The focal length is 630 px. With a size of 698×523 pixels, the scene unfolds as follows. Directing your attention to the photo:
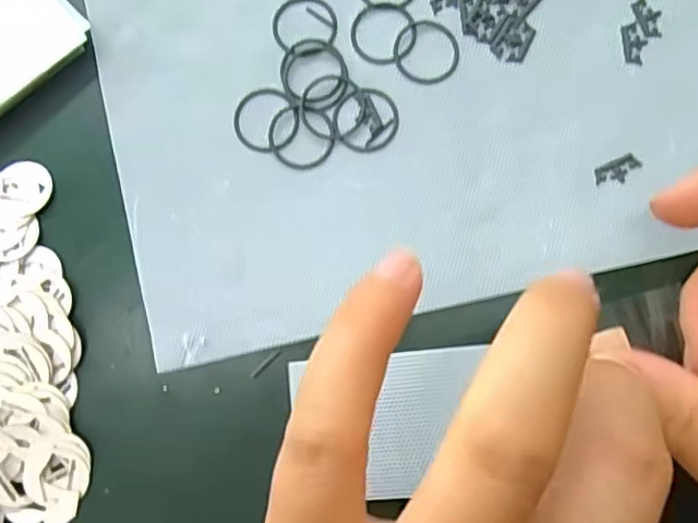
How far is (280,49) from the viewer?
0.656ft

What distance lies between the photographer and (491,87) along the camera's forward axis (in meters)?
0.197

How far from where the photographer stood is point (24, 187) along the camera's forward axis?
0.198 metres

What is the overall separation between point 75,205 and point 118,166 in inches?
0.72

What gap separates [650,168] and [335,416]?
134 millimetres

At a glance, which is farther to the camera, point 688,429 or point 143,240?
point 143,240

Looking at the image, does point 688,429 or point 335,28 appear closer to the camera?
point 688,429

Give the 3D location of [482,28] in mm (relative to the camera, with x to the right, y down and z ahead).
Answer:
(42, -73, 199)

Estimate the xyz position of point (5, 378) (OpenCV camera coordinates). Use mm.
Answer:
(-102, 35, 184)

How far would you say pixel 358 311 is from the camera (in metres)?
0.118

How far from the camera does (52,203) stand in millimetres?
197

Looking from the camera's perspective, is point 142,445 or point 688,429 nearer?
point 688,429

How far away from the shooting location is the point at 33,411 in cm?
18.1

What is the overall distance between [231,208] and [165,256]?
25 mm

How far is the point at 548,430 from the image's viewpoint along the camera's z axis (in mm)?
100

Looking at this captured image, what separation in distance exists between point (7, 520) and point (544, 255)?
177 millimetres

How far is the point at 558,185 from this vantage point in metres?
0.192

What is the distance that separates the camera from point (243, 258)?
19.5cm

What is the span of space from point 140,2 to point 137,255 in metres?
0.085

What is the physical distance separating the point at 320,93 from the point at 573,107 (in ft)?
0.256

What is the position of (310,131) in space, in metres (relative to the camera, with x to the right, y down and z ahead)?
(-0.012, -0.041, 0.196)
